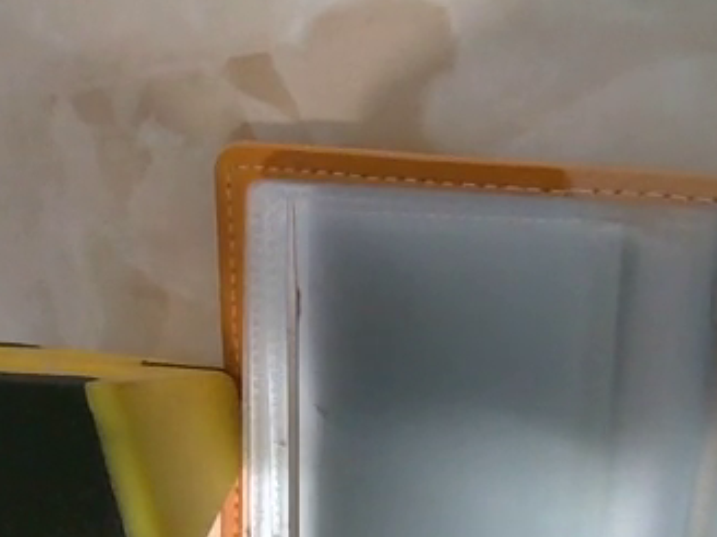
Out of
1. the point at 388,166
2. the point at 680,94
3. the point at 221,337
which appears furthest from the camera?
the point at 221,337

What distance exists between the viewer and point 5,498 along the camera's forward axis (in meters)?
0.106

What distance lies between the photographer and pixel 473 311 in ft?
0.408

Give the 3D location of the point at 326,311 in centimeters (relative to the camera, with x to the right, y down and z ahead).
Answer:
(-0.5, 0.7, 13.3)

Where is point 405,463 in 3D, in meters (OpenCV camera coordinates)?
(0.007, 0.030, 0.132)

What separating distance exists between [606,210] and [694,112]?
16 mm

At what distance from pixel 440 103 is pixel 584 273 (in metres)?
0.032

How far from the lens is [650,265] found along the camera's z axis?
0.376ft

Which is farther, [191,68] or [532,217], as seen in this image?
[191,68]

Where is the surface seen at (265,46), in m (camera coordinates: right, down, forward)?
(-0.015, -0.036, 0.139)

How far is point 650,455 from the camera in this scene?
0.119 metres

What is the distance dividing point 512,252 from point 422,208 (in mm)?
14

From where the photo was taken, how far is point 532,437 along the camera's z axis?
12.5 centimetres

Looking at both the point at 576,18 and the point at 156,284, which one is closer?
the point at 576,18

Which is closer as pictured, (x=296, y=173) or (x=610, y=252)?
(x=610, y=252)

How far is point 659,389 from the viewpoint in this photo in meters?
0.117

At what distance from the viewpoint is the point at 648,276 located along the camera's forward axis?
0.115 m

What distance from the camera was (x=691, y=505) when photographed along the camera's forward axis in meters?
0.118

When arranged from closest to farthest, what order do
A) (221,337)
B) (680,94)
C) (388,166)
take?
(680,94) < (388,166) < (221,337)

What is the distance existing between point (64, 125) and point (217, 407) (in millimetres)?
64

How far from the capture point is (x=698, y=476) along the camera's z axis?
11.7 cm

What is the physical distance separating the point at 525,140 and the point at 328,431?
54mm

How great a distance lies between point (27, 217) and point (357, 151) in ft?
0.253
